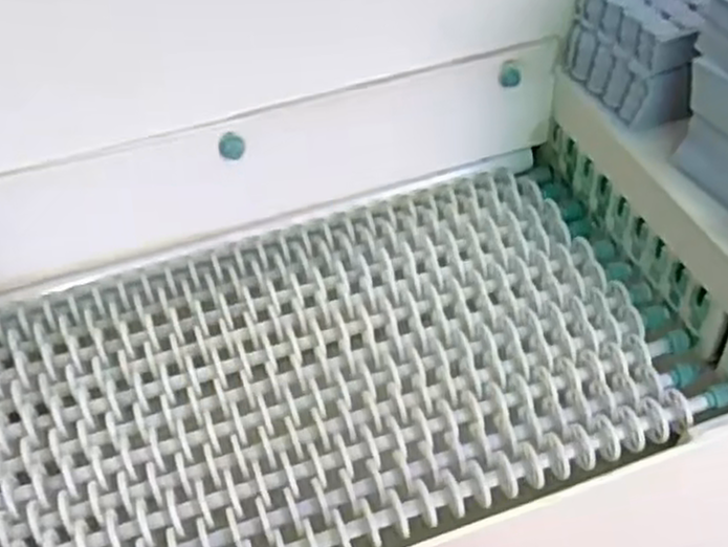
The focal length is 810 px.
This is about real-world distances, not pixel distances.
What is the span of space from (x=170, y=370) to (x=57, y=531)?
0.578 ft

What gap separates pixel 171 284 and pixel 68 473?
23.0 centimetres

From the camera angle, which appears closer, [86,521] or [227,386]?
[86,521]

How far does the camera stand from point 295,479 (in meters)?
0.658

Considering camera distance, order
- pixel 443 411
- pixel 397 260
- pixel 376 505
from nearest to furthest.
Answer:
pixel 376 505 < pixel 443 411 < pixel 397 260

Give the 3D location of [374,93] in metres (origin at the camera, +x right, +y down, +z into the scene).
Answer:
(0.014, -0.178, 0.882)

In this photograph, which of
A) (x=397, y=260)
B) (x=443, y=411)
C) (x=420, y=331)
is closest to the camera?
(x=443, y=411)

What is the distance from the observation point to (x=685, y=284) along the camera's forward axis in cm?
73.4

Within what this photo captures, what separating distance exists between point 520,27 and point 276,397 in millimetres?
434

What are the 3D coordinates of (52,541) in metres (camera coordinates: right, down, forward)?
(-0.244, 0.212, 0.638)

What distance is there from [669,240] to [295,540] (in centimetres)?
42.8

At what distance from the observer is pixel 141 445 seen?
0.698 meters

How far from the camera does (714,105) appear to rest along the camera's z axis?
0.675 m

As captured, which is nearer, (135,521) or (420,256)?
(135,521)

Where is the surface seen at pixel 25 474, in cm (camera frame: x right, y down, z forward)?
(-28.0, 17.0, 68.7)

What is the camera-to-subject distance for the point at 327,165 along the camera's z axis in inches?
35.99

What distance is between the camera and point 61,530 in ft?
2.115

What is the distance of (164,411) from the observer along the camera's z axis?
72.6 centimetres

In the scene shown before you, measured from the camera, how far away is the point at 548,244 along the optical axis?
0.838 m

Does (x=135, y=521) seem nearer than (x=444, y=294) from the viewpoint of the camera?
Yes

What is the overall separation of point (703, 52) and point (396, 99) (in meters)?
0.317

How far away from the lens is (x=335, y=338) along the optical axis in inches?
30.38

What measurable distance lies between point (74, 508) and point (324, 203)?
41.7 centimetres
